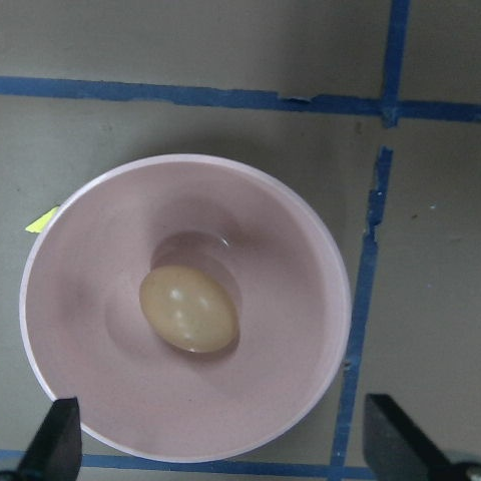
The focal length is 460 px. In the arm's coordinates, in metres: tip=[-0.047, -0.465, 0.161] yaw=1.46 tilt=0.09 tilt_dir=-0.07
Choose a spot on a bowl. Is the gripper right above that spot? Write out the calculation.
Bowl: pixel (157, 401)
Going straight down, the gripper lands at: (206, 319)
Error right in the picture ≈ -0.027 m
Error up in the picture ≈ -0.046 m
Picture right, in the arm's axes = (cos(yaw), sin(yaw)) = (cos(1.46), sin(1.46)) = (0.111, 0.994)
Picture up, in the arm's axes = (-sin(yaw), cos(yaw)) = (-0.994, 0.111)
Move = error right × picture right + error up × picture up = -0.027 × (0.111, 0.994) + (-0.046) × (-0.994, 0.111) = (0.043, -0.032) m
Goal = tip + move = (-0.047, -0.465) + (0.043, -0.032) = (-0.004, -0.497) m
Distance to move = √(0.043² + (-0.032)²) = 0.054 m
Lined up (within 0.02 m)? 0.054 ≥ 0.02, so no
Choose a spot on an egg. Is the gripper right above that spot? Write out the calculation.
Egg: pixel (186, 306)
Going straight down, the gripper lands at: (206, 319)
Error right in the picture ≈ -0.010 m
Error up in the picture ≈ 0.008 m
Picture right, in the arm's axes = (cos(yaw), sin(yaw)) = (cos(1.46), sin(1.46)) = (0.111, 0.994)
Picture up, in the arm's axes = (-sin(yaw), cos(yaw)) = (-0.994, 0.111)
Move = error right × picture right + error up × picture up = -0.010 × (0.111, 0.994) + 0.008 × (-0.994, 0.111) = (-0.009, -0.009) m
Goal = tip + move = (-0.047, -0.465) + (-0.009, -0.009) = (-0.056, -0.474) m
Distance to move = √((-0.009)² + (-0.009)²) = 0.013 m
Lined up (within 0.02 m)? 0.013 < 0.02, so yes
